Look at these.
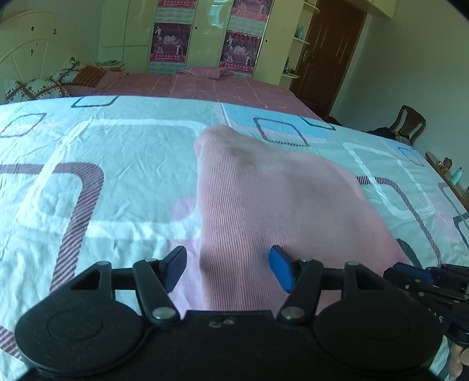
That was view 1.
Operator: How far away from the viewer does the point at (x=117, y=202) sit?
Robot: approximately 8.5 inches
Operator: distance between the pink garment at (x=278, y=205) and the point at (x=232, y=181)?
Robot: approximately 1.8 inches
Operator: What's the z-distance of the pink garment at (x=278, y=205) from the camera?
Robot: approximately 7.5 inches
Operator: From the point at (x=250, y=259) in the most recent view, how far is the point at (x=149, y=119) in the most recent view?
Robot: approximately 12.7 inches
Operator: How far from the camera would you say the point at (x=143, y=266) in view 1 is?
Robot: approximately 3.6 inches
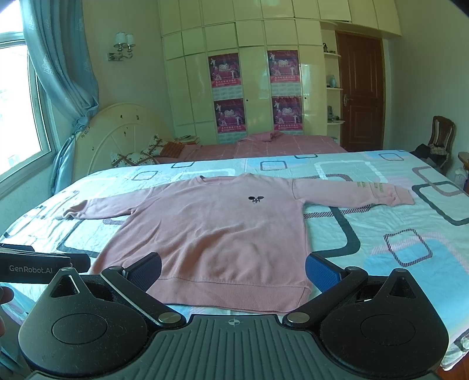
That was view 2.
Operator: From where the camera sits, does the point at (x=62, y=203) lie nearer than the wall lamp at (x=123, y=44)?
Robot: yes
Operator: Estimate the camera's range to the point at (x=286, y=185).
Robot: approximately 26.8 inches
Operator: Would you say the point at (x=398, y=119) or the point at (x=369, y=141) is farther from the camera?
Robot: the point at (x=369, y=141)
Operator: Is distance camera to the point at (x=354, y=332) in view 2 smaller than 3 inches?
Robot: yes
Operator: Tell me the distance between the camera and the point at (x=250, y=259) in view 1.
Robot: approximately 5.8 inches
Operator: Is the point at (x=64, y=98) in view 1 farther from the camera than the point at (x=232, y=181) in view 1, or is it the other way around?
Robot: the point at (x=64, y=98) in view 1
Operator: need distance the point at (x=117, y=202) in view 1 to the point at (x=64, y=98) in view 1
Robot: approximately 16.4 inches
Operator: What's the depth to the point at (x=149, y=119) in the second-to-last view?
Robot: approximately 14.1 inches
